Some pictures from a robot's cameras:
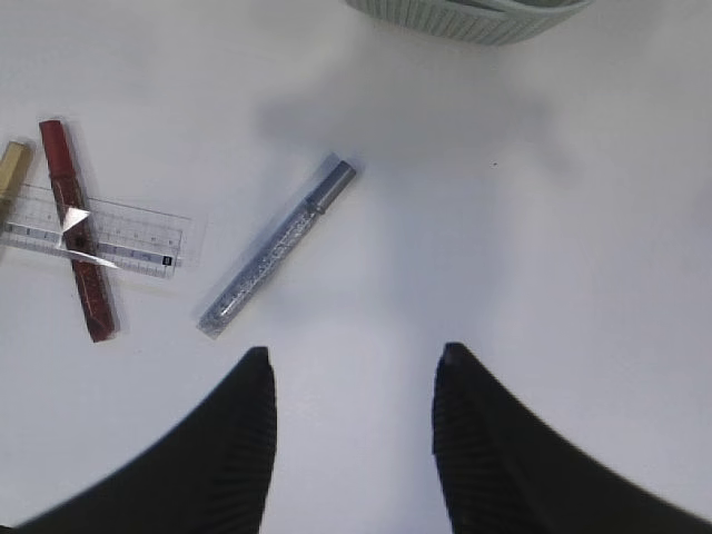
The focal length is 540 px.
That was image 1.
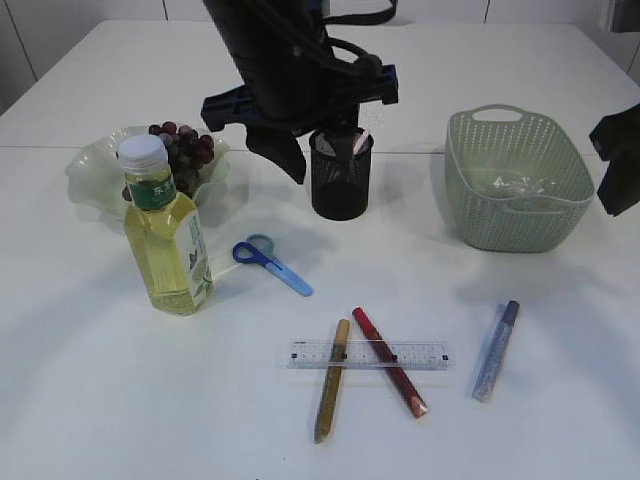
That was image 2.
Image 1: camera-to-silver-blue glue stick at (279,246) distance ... 31.6 cm
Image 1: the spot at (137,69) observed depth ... 32.1 cm
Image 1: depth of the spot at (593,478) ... 7.1 cm
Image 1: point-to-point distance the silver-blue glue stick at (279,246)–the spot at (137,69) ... 13.3 cm
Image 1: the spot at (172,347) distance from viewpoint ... 32.8 cm
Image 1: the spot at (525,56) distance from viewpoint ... 32.1 cm
